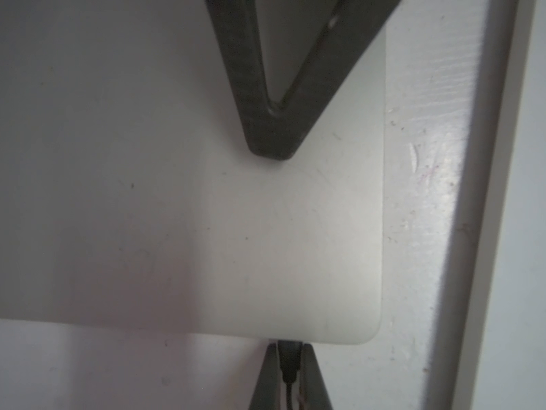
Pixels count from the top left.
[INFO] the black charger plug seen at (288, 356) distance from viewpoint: 90mm
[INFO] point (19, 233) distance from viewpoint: 106mm
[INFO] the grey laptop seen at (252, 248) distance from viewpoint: 94mm
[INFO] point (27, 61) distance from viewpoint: 105mm
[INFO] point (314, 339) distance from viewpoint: 91mm
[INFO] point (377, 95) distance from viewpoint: 92mm
